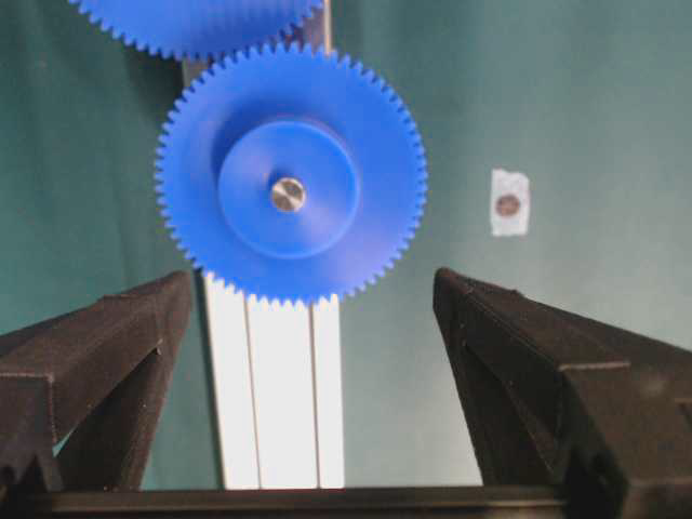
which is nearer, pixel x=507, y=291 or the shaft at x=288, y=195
pixel x=507, y=291
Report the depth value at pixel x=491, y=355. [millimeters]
roughly 123 mm
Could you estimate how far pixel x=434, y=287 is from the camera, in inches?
roughly 6.4 in
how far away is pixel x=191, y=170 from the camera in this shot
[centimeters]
roughly 25.4 cm
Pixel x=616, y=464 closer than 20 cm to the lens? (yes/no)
yes
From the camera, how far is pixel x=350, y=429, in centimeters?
roughly 38.5 cm
